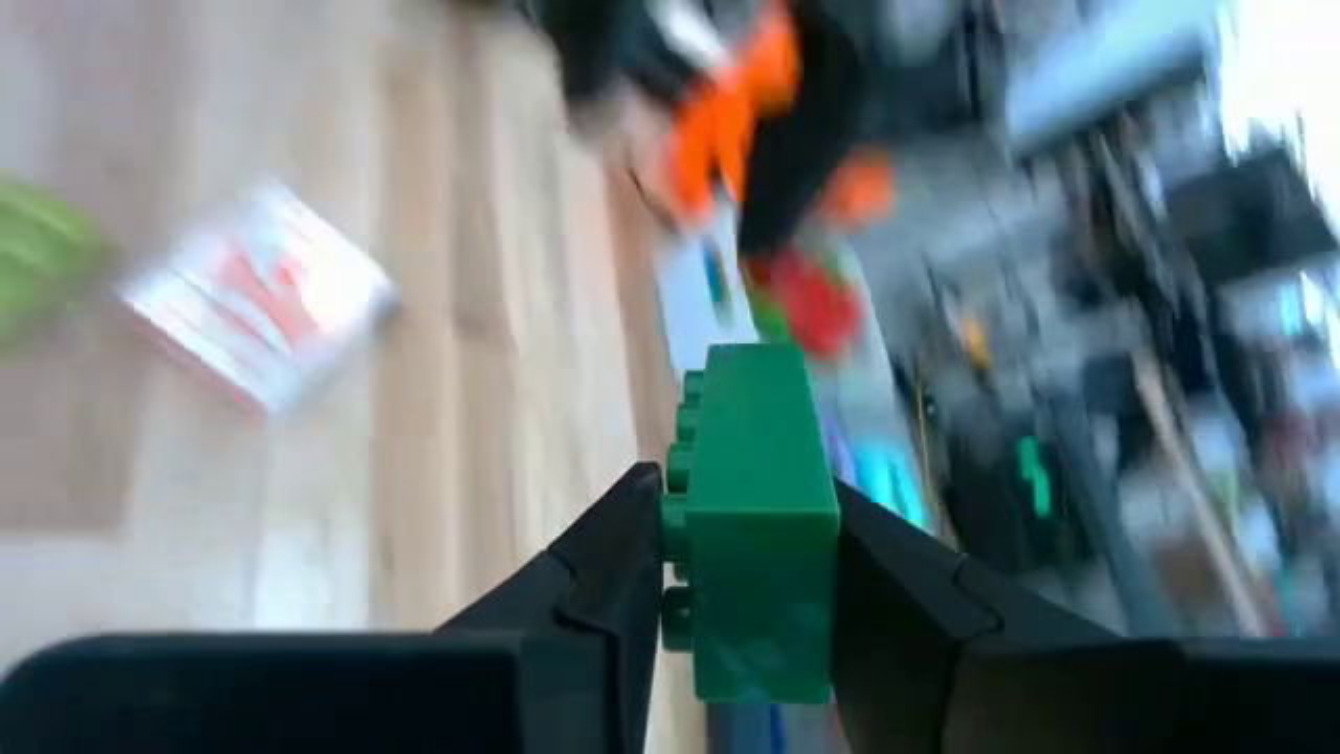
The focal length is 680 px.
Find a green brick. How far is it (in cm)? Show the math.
Pixel: (750, 501)
Opposite edges: (664, 523), (838, 523)
Size in the image = 838 - 664 = 174 px
Actual size ≈ 2.2 cm
Depth = focal length × actual size / size in the image = 680 × 2.2 / 174 = 8.6 cm
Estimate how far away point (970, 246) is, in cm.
354.7
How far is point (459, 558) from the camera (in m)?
0.33
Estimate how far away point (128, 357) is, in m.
0.26
